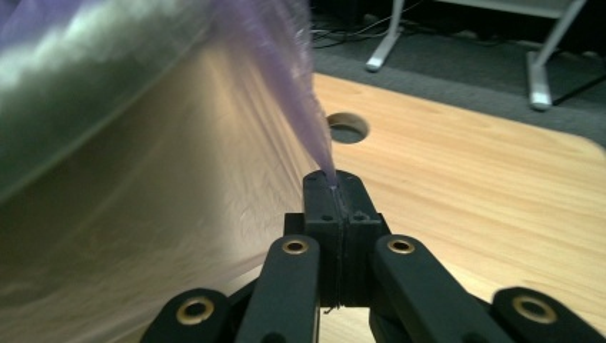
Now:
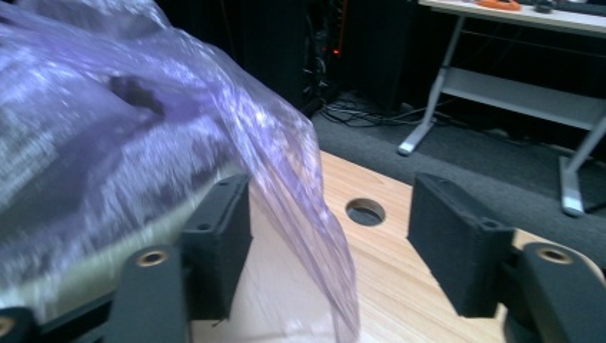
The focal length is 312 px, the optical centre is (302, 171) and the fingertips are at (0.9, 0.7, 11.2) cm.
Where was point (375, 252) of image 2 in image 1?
[362, 172]
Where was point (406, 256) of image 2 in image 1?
[399, 170]
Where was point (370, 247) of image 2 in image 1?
[356, 167]
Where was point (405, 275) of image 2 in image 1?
[400, 192]
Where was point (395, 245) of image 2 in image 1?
[384, 160]
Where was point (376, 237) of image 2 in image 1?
[362, 155]
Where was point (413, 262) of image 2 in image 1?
[408, 175]
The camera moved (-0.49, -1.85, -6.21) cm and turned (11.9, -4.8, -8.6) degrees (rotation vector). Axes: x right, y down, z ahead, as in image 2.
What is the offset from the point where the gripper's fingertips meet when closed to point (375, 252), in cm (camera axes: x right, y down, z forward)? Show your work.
Same point in image 1: (362, 172)
Lens distortion: small
Corrected for the turn = (362, 172) rotated by (-11.9, 4.8, 8.6) degrees = (386, 250)
Parallax in x = 386 - 375 = 11 px
Pixels from centre = 386 - 302 = 84 px
Depth = (focal length * move right - pixels from centre * move ahead) / parallax = (312 * (-0.49) - 84 * (-6.21)) / 11 = (-152.88 - (-521.64)) / 11 = 368.76 / 11 = 33.5 cm
Right of the camera = (x - centre x) * depth / focal length = (375 - 302) * 33.5 / 312 = 7.8 cm
Down from the camera = (y - centre y) * depth / focal length = (252 - 171) * 33.5 / 312 = 8.7 cm
From the fingertips = (right, down, depth) - fingertips = (7.8, 8.7, 33.5) - (0.9, 0.7, 11.2) = (6.9, 8.0, 22.3) cm
Between the fingers? no
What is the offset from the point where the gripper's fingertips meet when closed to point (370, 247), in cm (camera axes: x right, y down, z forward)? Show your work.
Same point in image 1: (356, 167)
Lens distortion: small, but the point shifts too little to triangulate reliably
Estimated depth ≈ 34.1 cm
Right of the camera = (x - centre x) * depth / focal length = (370 - 302) * 34.1 / 312 = 7.4 cm
Down from the camera = (y - centre y) * depth / focal length = (247 - 171) * 34.1 / 312 = 8.3 cm
From the fingertips = (right, down, depth) - fingertips = (7.4, 8.3, 34.1) - (0.9, 0.7, 11.2) = (6.5, 7.6, 22.9) cm
Between the fingers? no
